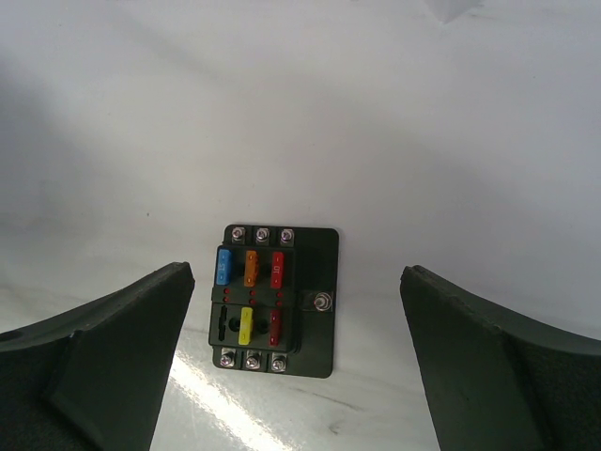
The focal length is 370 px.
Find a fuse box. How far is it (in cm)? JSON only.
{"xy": [276, 272], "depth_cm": 19.4}
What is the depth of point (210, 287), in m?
0.227
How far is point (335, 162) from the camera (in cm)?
22.8
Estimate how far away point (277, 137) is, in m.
0.236
